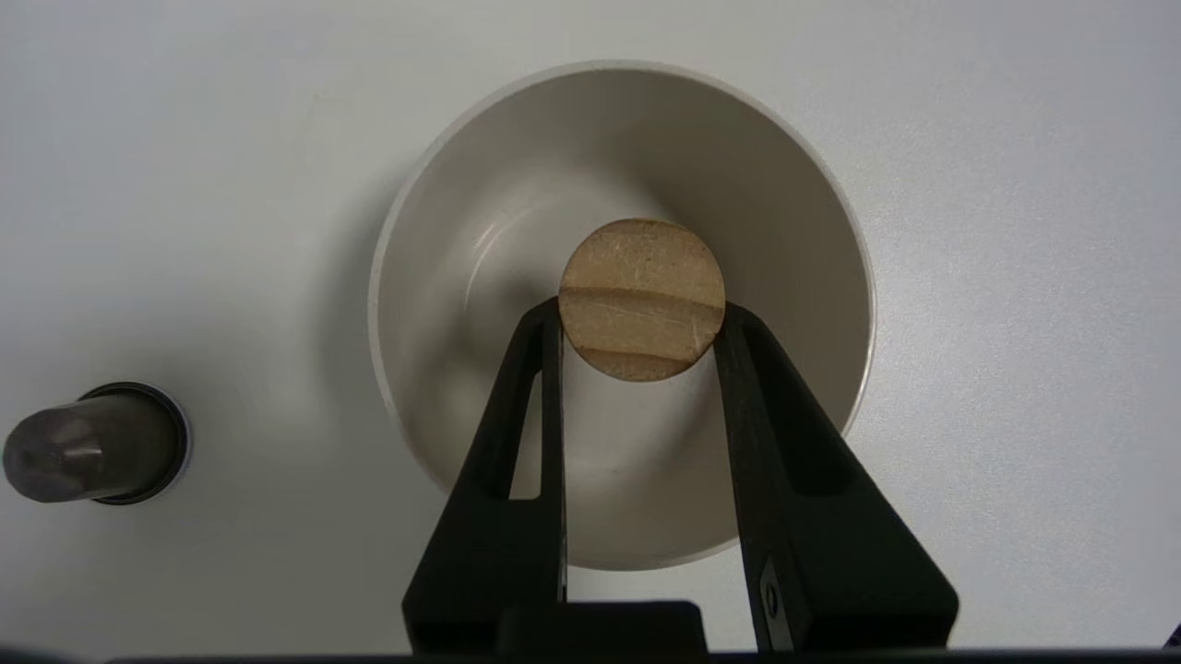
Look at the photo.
If this photo were printed on clear film and viewed from the back, would the block at <641, 299> be on the left or right of the dark grey capsule at <92, 442>?
A: left
B: right
A
Counting pixel columns from the left edge, does the dark grey capsule at <92, 442> come after the middle column?
A: no
B: yes
A
